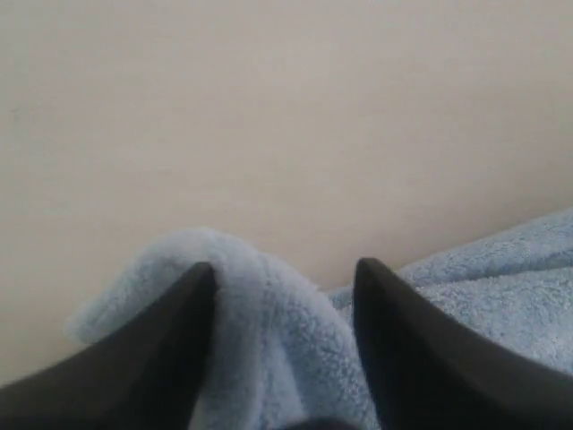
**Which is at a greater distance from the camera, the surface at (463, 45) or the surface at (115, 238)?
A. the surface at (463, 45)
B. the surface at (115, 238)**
A

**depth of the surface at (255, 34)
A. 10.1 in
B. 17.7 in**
A

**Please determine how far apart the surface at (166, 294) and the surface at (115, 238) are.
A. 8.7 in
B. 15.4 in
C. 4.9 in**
C

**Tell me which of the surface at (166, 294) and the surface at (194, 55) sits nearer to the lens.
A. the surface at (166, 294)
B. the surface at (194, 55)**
A

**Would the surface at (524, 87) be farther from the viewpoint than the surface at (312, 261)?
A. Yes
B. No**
A

